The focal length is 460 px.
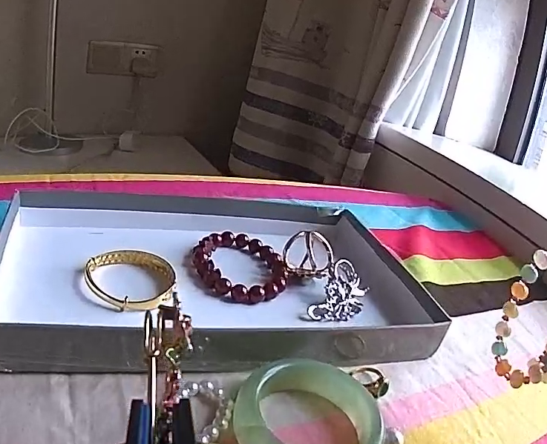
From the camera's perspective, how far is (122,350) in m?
0.212

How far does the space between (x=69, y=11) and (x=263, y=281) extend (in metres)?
0.972

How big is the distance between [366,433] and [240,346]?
8.1 centimetres

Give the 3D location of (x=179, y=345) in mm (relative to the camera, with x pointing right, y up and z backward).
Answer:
(-28, -38, -134)

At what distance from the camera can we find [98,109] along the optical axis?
110.4 centimetres

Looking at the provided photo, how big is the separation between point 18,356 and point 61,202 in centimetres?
17.2

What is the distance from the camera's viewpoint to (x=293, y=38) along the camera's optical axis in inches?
36.51

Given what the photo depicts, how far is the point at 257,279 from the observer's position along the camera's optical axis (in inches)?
13.41

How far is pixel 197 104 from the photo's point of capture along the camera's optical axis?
1230mm

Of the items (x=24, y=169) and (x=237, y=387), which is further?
(x=24, y=169)

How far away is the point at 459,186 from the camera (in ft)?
2.242

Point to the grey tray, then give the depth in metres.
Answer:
(208, 344), 0.227 metres

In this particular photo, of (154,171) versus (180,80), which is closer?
(154,171)

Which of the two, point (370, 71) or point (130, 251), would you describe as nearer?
point (130, 251)

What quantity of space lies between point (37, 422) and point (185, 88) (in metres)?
1.124

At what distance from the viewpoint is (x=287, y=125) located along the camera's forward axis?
977 mm

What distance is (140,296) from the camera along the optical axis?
0.922 ft

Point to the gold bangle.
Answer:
(128,280)

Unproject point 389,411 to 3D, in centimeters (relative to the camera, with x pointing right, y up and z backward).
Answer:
(7.3, -10.7, -24.9)
